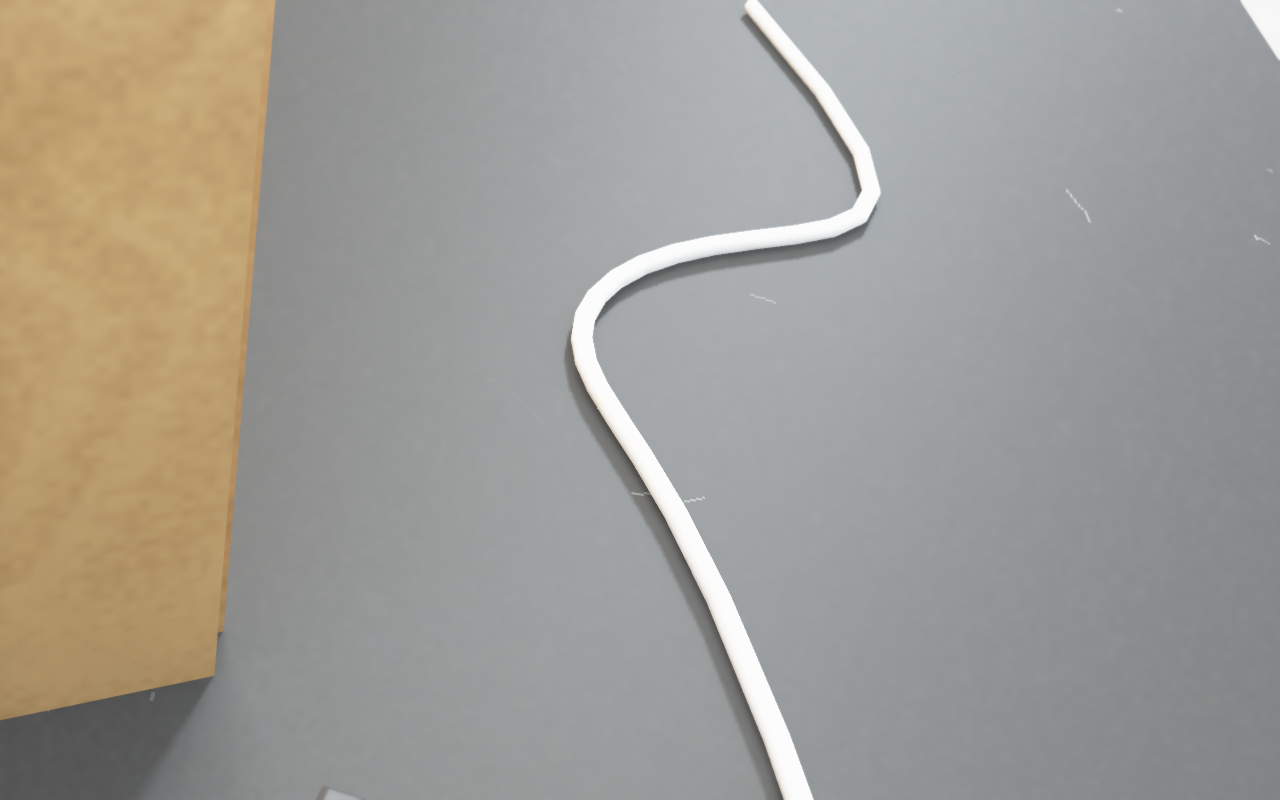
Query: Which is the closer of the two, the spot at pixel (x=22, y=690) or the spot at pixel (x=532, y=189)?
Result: The spot at pixel (x=22, y=690).
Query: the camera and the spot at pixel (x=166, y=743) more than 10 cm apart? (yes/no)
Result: Yes.
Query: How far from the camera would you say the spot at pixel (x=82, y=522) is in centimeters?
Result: 21.4 cm.
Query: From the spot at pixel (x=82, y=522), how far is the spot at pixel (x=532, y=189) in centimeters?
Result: 16.4 cm.
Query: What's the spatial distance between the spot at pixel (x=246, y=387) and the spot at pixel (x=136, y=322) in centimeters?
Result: 9.4 cm.
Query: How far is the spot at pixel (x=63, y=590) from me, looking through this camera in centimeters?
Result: 22.0 cm.
